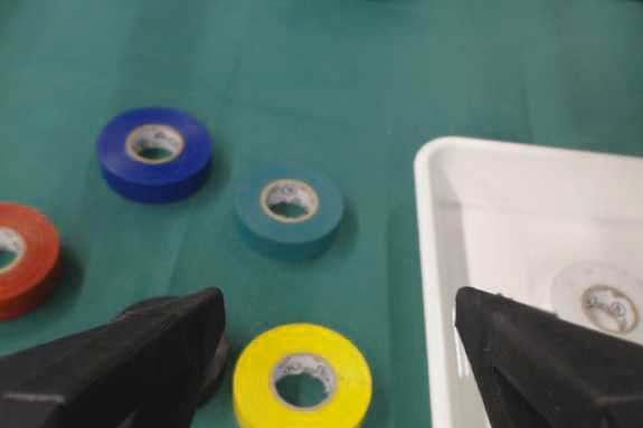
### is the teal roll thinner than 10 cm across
yes

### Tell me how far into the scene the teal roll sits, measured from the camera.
48.6 cm

